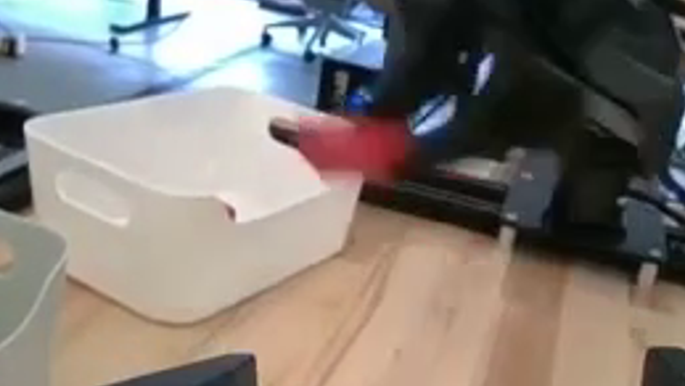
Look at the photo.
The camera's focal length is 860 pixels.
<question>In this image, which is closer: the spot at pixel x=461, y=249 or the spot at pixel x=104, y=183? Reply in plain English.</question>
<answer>In the depth comparison of the spot at pixel x=461, y=249 and the spot at pixel x=104, y=183, the closer one is the spot at pixel x=104, y=183.</answer>
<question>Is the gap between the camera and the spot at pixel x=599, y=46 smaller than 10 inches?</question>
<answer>no</answer>
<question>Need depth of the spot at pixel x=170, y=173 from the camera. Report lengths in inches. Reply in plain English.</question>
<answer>The image puts the spot at pixel x=170, y=173 at a depth of 23.6 inches.</answer>
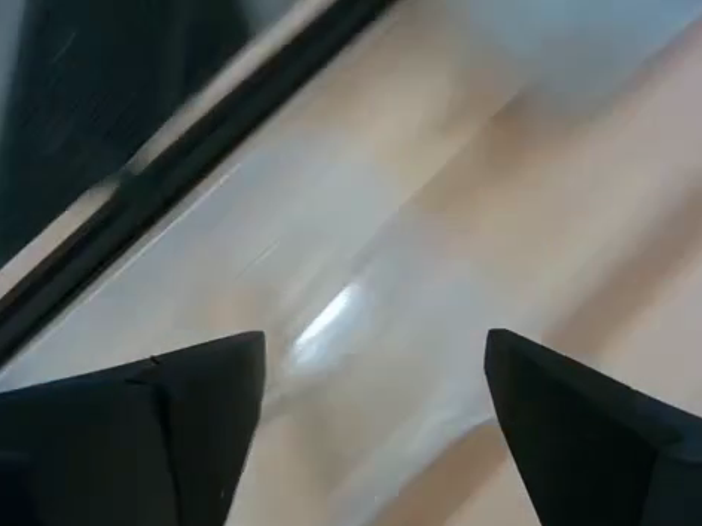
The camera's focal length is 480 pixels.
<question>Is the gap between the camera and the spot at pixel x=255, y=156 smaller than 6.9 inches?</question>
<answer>no</answer>
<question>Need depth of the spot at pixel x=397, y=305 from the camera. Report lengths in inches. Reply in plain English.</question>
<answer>The image puts the spot at pixel x=397, y=305 at a depth of 10.6 inches.</answer>
